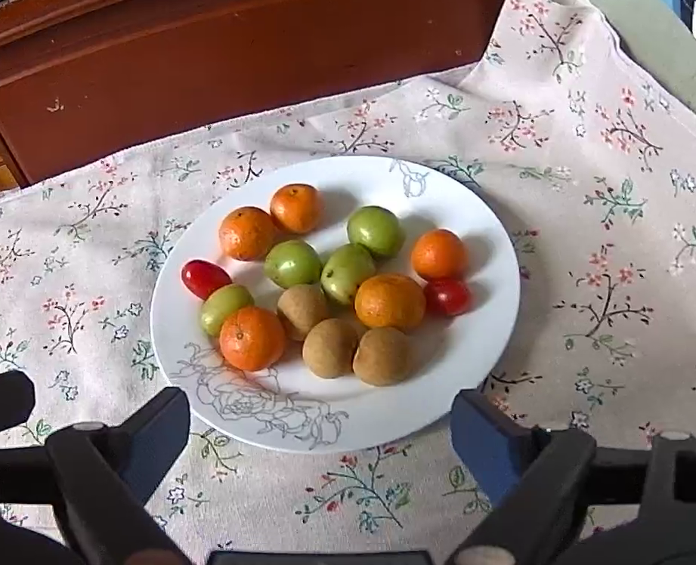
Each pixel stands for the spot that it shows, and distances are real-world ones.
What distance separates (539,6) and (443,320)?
22.0cm

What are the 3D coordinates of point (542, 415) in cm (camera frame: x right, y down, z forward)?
(9.3, 6.3, 25.1)

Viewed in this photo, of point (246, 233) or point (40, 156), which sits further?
point (40, 156)

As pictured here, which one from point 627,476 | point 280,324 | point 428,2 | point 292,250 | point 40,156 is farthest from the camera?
point 40,156

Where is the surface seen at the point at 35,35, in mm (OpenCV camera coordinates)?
(-226, -179, 334)

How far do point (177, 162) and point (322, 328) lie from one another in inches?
8.40

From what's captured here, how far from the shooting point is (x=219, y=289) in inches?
11.78

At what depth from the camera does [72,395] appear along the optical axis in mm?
297

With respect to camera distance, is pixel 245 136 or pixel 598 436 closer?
pixel 598 436

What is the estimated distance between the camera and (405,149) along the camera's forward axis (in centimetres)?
39.5

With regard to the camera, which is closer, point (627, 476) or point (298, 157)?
point (627, 476)

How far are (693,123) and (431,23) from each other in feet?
0.721

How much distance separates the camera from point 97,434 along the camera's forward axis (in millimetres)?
94

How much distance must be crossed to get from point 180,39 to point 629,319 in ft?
1.140

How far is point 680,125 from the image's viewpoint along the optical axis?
0.836 feet

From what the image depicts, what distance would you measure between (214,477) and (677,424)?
0.229 metres

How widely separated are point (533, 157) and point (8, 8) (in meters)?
0.381

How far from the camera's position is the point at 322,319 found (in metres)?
0.285

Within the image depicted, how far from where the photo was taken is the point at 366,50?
1.320 feet

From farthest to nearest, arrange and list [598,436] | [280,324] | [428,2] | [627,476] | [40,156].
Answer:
1. [40,156]
2. [428,2]
3. [280,324]
4. [598,436]
5. [627,476]

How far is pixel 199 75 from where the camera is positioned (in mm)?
394

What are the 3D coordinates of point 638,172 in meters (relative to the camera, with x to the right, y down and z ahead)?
(0.183, -0.067, 0.314)

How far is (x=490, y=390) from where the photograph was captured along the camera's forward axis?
268 millimetres
